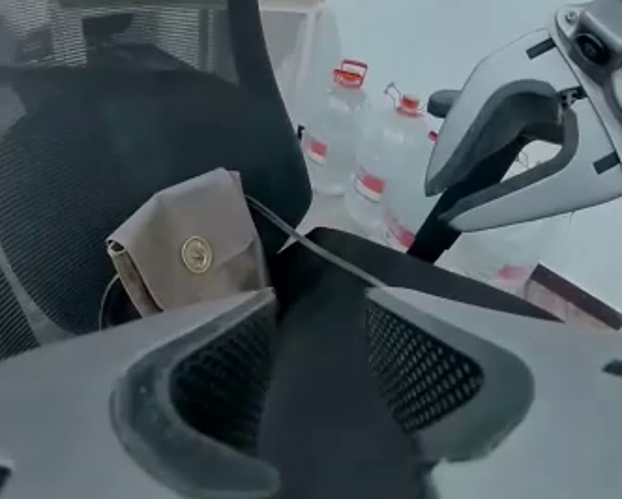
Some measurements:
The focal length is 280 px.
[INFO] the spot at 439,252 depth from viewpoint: 44.9 centimetres
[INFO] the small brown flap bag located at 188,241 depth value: 27.9 centimetres
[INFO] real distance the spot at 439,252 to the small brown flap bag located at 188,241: 37.3 centimetres
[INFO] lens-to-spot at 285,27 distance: 90.9 centimetres
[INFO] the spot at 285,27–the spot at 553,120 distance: 117.2 centimetres
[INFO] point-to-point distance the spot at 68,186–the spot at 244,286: 21.1 centimetres
